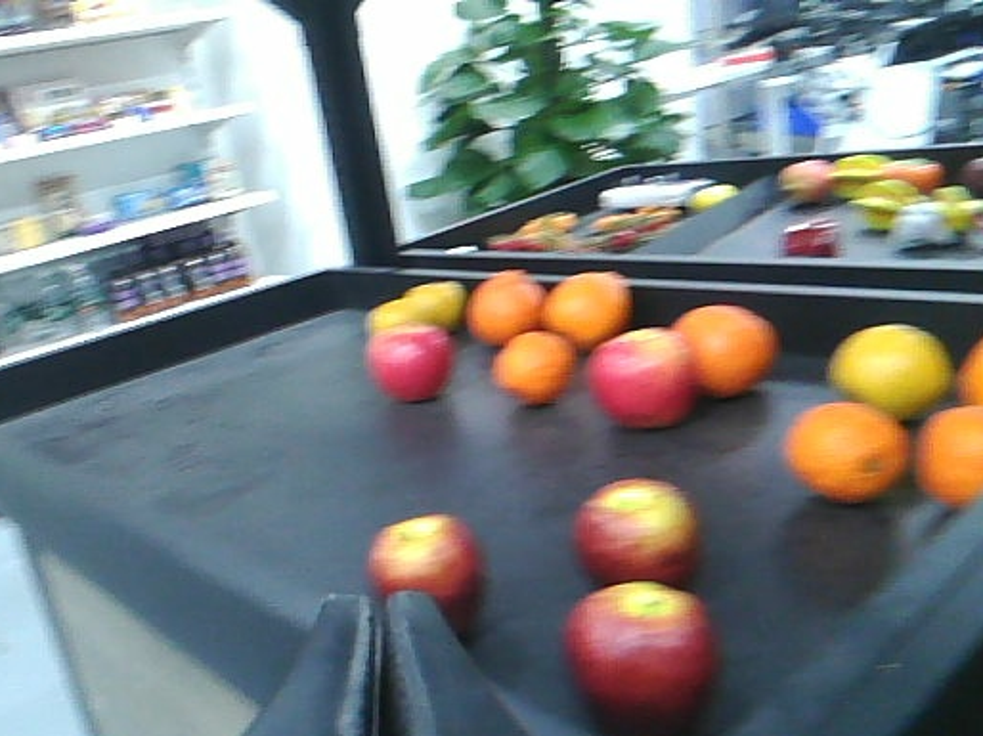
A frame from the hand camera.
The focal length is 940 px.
Would you need to slide right to line up with the apple at pixel <639, 641>? (yes/no)
=> yes
Forward gap along the approach axis between gripper tips and the apple at pixel <639, 641>?
=> approximately 11.9 inches
